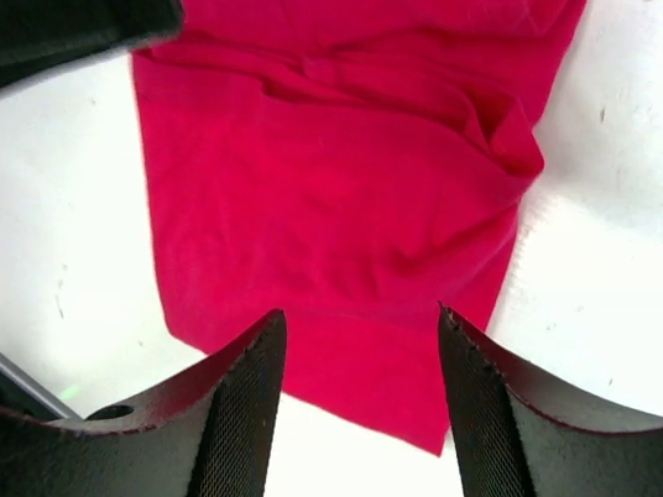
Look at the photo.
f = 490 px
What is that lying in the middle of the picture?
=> A piece of soft fabric
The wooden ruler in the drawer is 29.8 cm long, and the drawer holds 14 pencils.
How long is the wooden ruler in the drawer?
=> The wooden ruler is 29.8 cm long.
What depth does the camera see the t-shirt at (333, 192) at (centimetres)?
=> Approx. 24.7 cm
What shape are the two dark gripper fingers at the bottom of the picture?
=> They narrow upward to pointed tips.
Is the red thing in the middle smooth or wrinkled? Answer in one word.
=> Wrinkled
